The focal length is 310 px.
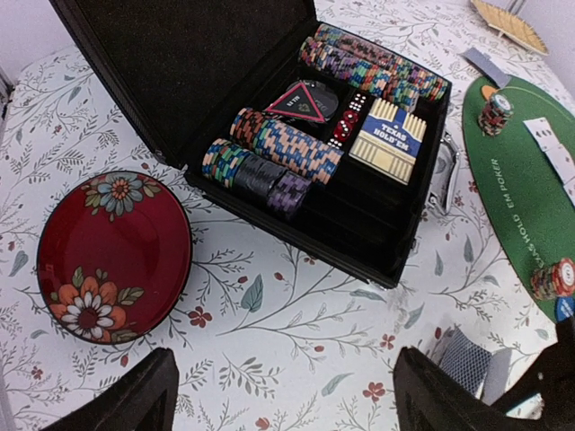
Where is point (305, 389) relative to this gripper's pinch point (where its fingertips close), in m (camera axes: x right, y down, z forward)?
(0.017, 0.094, 0.129)

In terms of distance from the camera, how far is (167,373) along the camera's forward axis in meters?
0.086

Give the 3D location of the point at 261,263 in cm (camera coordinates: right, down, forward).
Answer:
(-2.0, 4.5, 26.2)

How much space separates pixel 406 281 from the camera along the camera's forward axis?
26.7cm

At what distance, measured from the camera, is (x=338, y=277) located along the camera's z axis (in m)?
0.264

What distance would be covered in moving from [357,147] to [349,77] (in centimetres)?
9.7

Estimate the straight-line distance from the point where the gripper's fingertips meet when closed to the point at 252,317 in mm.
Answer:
156

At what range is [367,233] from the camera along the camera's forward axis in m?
0.272

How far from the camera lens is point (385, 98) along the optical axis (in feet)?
1.061

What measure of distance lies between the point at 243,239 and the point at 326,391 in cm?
15.2

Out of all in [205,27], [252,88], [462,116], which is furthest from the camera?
[462,116]

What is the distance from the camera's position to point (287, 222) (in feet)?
0.849

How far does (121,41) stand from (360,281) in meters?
0.272

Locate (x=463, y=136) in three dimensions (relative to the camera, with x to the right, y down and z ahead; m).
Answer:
(0.236, -0.099, 0.351)

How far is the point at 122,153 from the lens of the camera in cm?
29.3

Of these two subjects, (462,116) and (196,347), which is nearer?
(196,347)

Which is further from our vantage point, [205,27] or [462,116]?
[462,116]

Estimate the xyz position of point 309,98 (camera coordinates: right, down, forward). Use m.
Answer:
(0.026, -0.121, 0.311)

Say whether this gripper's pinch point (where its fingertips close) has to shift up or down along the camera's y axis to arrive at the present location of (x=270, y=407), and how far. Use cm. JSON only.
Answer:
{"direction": "down", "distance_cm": 10.7}

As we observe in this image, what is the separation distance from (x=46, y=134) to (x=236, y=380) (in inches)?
14.08

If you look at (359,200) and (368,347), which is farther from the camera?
(359,200)

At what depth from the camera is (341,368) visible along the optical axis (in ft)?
0.761

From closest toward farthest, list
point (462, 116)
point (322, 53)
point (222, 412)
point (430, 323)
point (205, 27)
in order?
point (222, 412), point (205, 27), point (430, 323), point (322, 53), point (462, 116)

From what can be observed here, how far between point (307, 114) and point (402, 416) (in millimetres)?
276

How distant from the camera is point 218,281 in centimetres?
25.2

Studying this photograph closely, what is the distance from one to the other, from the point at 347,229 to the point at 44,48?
531mm

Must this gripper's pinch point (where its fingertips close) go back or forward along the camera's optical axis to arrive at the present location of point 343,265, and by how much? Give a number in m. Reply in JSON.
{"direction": "forward", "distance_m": 0.152}
